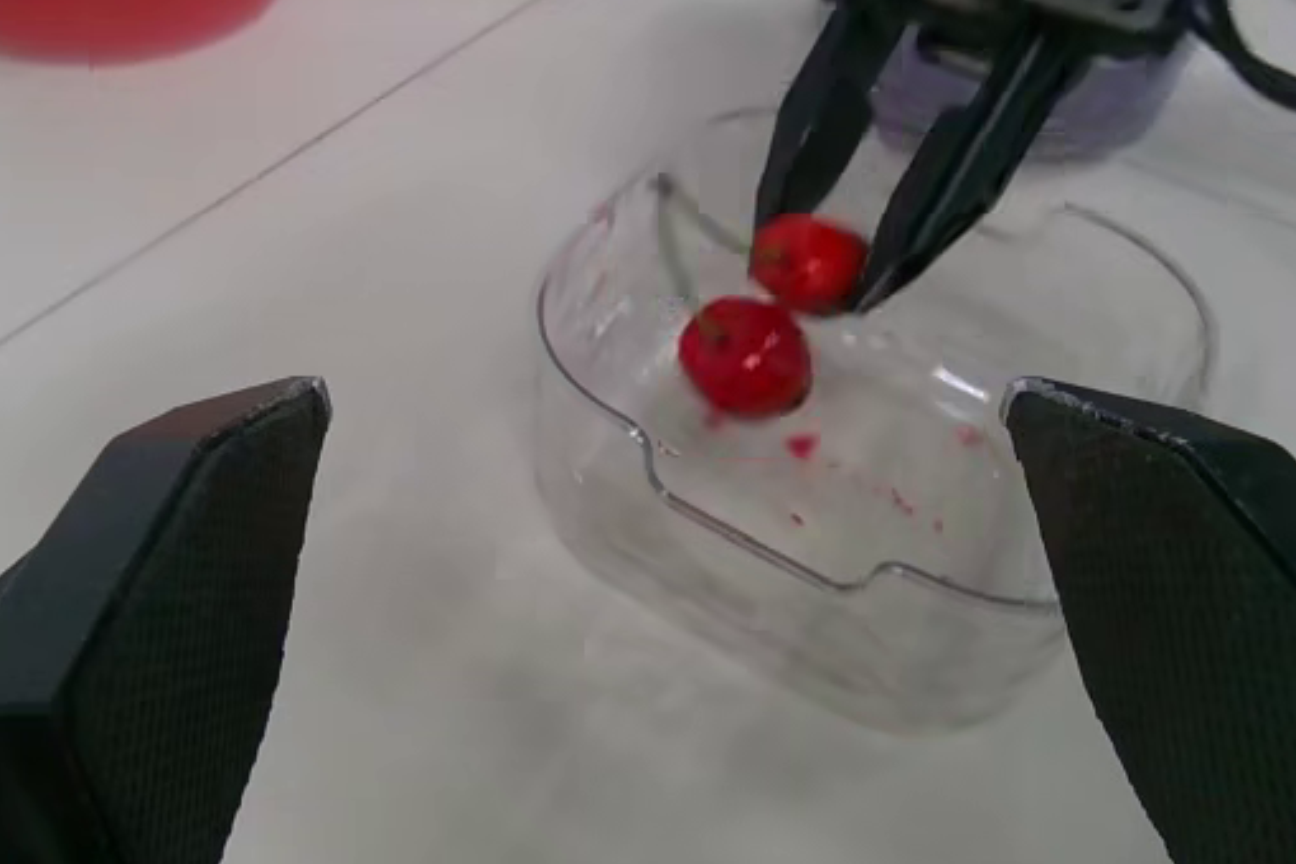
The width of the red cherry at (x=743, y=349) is 29 millimetres.
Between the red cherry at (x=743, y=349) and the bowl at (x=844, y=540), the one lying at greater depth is the bowl.
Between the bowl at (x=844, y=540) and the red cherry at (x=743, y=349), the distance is 94 millimetres.
